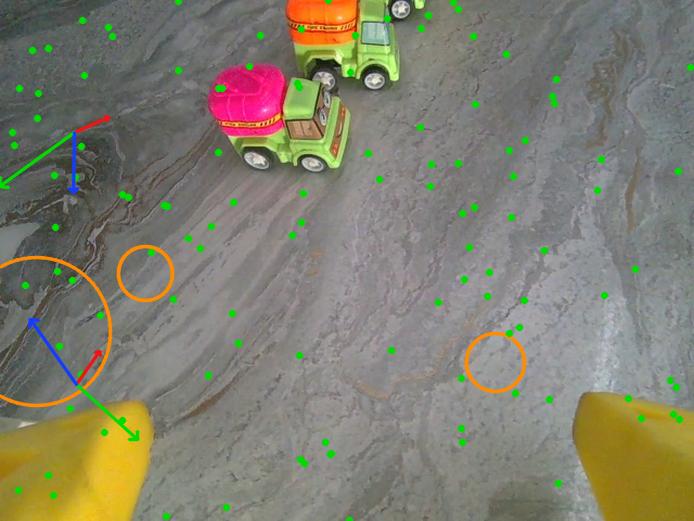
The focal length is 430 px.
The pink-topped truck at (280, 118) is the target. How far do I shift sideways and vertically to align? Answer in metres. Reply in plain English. You'd go 0.029 m to the left and 0.051 m up.
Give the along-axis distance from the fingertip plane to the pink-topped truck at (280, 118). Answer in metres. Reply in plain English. 0.098 m ahead.
